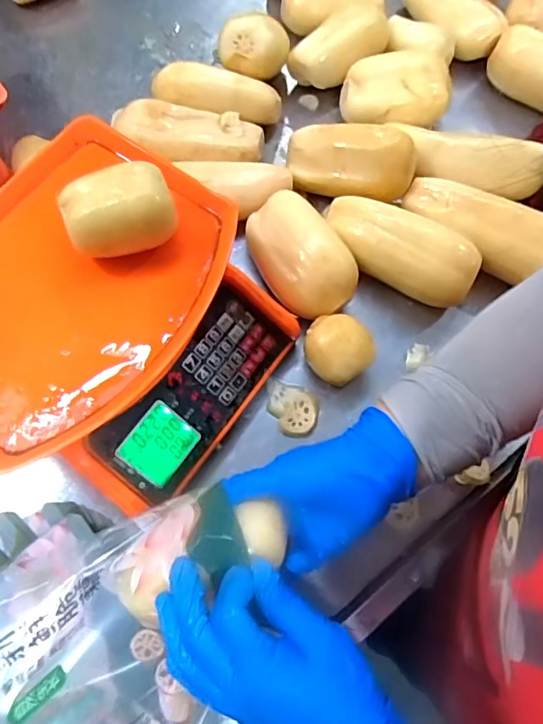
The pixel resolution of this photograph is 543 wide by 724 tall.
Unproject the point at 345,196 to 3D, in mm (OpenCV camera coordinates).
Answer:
(78, -174, 545)

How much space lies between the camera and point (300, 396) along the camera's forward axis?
1.681 feet

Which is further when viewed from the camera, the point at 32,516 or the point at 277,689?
the point at 32,516

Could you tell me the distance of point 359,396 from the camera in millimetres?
526

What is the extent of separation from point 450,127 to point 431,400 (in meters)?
0.486

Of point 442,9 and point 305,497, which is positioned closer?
point 305,497

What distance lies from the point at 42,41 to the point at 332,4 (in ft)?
1.296

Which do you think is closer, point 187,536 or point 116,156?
point 187,536

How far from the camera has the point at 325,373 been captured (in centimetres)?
49.9

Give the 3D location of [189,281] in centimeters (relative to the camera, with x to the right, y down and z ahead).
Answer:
(-7.0, -6.9, 43.6)

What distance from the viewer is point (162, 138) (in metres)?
0.568

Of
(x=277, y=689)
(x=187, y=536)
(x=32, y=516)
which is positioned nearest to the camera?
(x=277, y=689)

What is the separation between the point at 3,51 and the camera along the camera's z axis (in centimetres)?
68.6

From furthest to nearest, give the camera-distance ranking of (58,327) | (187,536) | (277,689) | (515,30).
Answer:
(515,30)
(58,327)
(187,536)
(277,689)

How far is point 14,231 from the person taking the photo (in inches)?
17.18

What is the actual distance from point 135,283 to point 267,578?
254 millimetres

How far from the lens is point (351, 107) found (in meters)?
0.600

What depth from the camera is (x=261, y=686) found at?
294mm

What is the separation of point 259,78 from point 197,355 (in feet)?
1.227

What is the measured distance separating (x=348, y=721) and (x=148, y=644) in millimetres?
138

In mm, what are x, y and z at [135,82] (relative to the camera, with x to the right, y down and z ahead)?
(-179, -367, 666)

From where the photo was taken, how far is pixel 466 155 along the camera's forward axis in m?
0.554

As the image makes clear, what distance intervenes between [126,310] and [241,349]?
11.3 cm
